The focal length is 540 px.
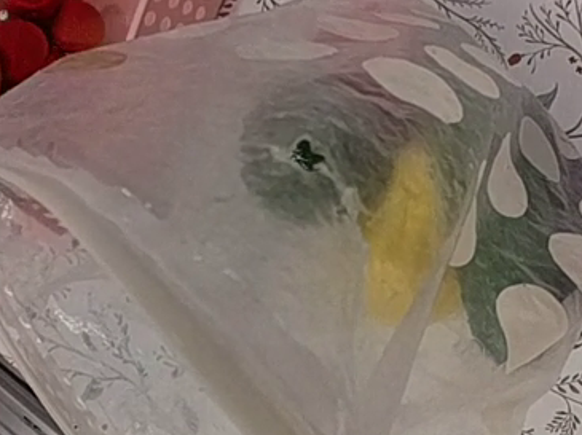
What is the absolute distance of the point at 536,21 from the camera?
267 millimetres

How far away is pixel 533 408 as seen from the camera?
0.913 feet

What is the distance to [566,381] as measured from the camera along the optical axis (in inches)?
10.68

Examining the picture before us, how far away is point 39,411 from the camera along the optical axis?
45.4cm

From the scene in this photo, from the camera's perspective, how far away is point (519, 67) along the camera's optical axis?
27.3 cm

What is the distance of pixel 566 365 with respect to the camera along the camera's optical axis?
27.1 centimetres

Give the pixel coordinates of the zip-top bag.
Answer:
(219, 217)

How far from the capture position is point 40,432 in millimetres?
456

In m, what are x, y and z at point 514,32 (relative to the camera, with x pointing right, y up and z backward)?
(0.123, 0.103, -0.273)

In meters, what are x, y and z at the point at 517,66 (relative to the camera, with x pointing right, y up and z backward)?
(0.124, 0.083, -0.274)

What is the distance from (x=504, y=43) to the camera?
0.276m
